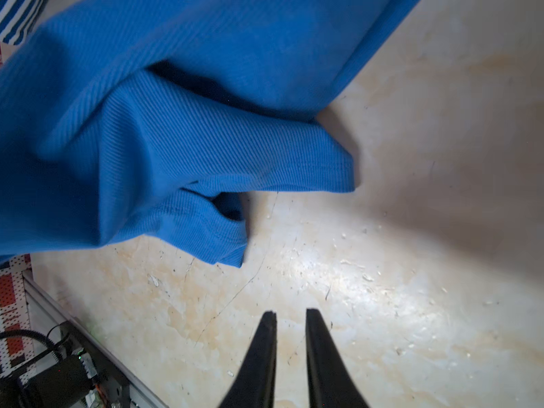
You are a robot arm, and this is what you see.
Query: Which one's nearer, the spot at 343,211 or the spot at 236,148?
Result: The spot at 236,148.
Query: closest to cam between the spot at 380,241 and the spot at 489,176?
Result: The spot at 489,176.
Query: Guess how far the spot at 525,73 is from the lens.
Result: 8.9 cm.
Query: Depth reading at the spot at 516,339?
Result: 10.4 cm.
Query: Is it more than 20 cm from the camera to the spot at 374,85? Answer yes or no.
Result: No.
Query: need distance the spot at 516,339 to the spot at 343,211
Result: 10.2 cm.
